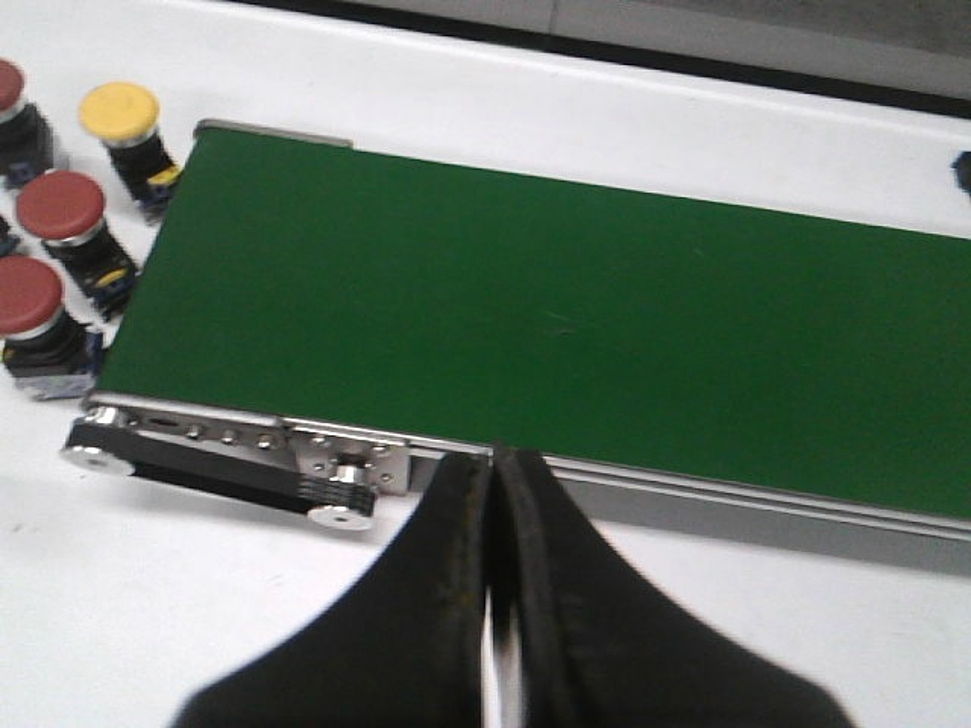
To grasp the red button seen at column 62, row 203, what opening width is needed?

roughly 0.037 m

